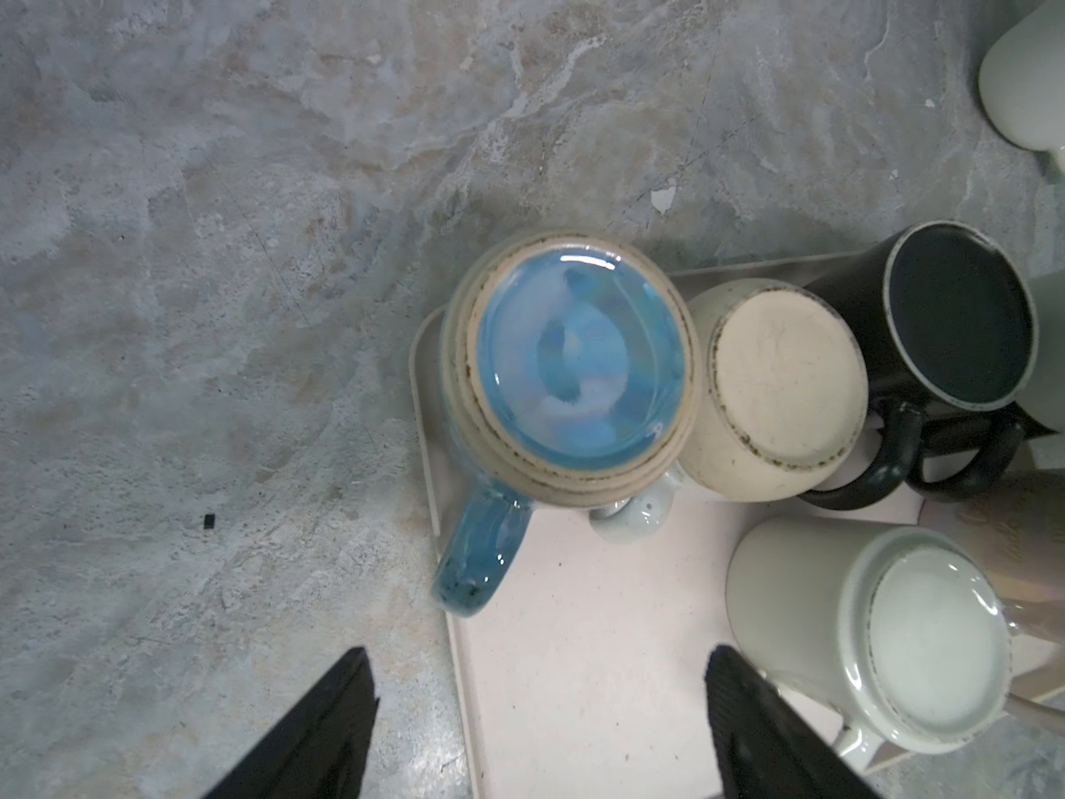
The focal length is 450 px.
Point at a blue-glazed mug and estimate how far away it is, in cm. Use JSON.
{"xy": [570, 359], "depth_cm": 13.5}
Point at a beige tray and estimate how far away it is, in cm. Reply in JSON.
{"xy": [579, 658], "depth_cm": 23.0}
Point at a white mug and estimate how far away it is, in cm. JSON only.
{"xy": [863, 606], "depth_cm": 17.5}
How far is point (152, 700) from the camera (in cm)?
19.7
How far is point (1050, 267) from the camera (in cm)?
33.9
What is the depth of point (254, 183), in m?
0.24
